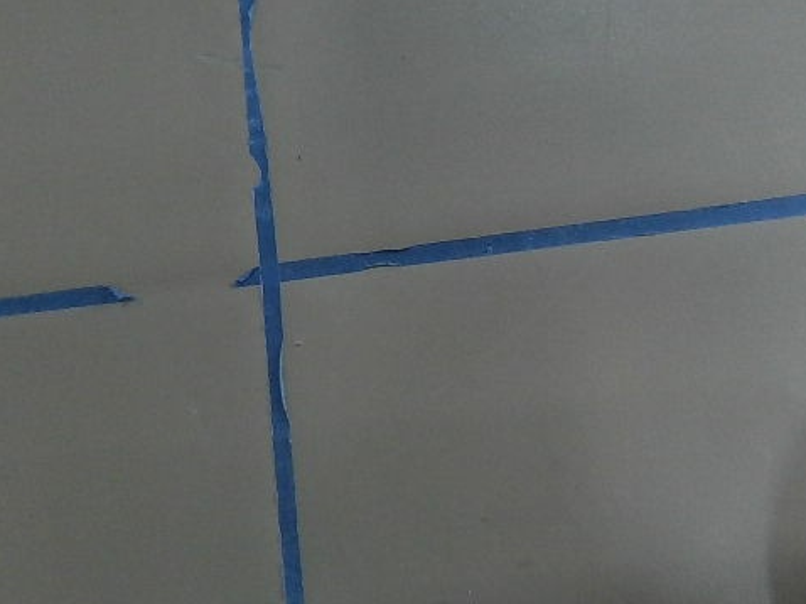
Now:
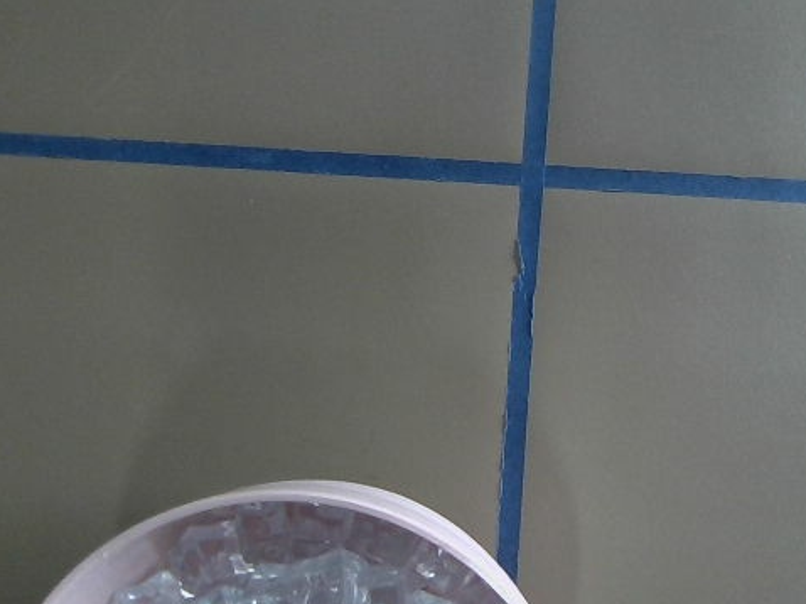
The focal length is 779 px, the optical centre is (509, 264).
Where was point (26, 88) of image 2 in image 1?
[605, 178]
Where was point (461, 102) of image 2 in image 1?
out of view
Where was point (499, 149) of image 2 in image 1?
out of view
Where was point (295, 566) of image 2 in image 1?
out of view
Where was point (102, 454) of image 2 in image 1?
[739, 505]
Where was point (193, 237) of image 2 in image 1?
[787, 283]
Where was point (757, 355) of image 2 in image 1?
out of view
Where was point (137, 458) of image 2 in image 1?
[775, 503]
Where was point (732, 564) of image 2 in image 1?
out of view
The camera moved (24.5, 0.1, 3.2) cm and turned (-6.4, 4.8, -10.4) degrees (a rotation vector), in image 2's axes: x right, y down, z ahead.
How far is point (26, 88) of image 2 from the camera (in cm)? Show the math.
Match in image 1: (605, 178)
Lens distortion: small
With the camera's turn undone = (605, 178) rotated by (6.4, -4.8, 10.4) degrees = (563, 103)
Disparity in x = 563 − 26 = 537 px
Pixels from centre = 563 − 509 = 54 px
Depth = (focal length × move right − pixels from centre × move ahead) / disparity = (779 × 24.5 − 54 × 3.2) / 537 = (19085.5 − 172.8) / 537 = 18912.7 / 537 = 35.2 cm
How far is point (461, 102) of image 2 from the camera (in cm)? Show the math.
Match in image 1: out of view, so can't triangulate
Depth by eye ≈ 34.9 cm
